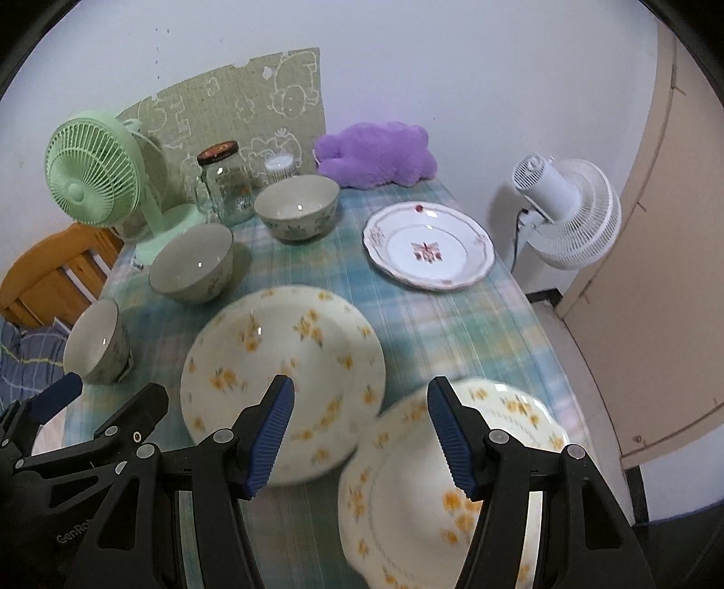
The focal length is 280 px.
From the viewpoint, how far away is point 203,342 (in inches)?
10.39

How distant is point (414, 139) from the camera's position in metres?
0.44

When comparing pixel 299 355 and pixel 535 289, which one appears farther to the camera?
pixel 535 289

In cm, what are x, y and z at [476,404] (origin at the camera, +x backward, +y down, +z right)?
(-22.5, 8.4, 10.4)

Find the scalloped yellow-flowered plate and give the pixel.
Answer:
[453,490]

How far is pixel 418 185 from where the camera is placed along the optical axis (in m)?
0.49

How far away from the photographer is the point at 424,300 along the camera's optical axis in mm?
326

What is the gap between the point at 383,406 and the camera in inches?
9.94

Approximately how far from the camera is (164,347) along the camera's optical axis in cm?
29.7

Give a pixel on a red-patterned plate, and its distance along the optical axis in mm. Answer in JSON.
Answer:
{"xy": [428, 246], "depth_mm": 376}

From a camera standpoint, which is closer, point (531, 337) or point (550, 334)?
point (531, 337)

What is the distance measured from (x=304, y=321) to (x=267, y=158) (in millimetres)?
388

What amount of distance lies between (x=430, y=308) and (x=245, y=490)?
0.29 meters

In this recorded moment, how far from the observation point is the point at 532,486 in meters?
0.06

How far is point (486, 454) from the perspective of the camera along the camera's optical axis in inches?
2.71

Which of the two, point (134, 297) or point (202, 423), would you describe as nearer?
point (202, 423)

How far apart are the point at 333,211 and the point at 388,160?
0.18 meters

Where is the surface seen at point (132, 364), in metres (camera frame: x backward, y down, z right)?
(-0.281, 0.073, -0.311)

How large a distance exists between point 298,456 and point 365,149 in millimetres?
467
